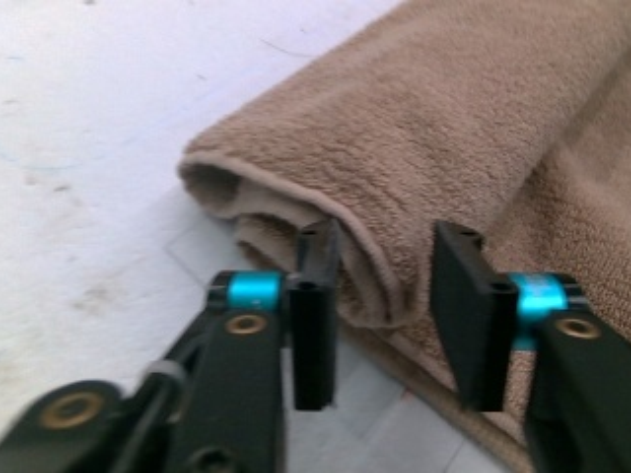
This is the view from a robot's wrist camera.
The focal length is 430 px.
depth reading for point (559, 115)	14.3 centimeters.
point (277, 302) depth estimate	8.0 centimeters.
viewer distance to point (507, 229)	15.4 centimeters.
